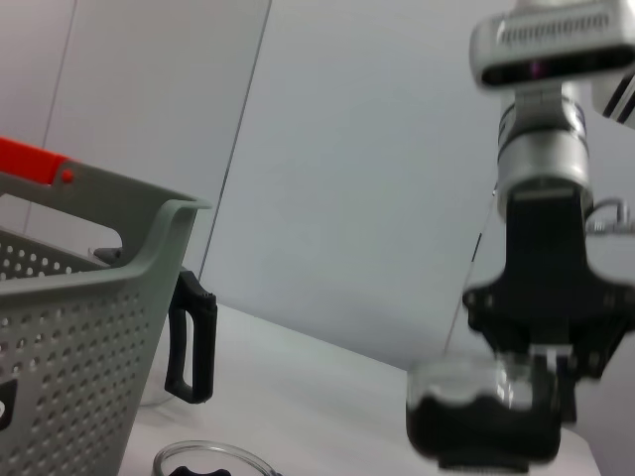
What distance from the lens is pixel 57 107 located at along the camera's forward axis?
1.874 feet

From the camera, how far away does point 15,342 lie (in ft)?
0.779

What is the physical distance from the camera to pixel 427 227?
34.05 inches

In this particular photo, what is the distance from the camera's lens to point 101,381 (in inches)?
12.18

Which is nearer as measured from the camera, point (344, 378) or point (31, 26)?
point (31, 26)

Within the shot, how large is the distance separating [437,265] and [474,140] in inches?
7.19

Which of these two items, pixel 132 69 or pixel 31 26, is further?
pixel 132 69

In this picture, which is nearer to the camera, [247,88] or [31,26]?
[31,26]

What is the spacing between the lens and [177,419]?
0.508m

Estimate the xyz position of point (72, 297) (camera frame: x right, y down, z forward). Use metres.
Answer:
(-0.103, 0.024, 0.263)

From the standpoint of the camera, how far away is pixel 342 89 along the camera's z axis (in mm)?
887

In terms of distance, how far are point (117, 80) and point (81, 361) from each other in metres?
0.430

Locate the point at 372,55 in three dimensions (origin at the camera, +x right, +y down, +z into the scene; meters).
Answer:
(0.089, -0.269, 0.874)

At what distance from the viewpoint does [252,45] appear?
2.952 ft

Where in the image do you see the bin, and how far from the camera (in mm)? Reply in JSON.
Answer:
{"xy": [69, 298], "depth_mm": 261}

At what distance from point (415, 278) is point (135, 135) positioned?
1.413 ft

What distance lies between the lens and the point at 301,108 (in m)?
0.904

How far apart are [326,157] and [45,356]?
0.677 meters
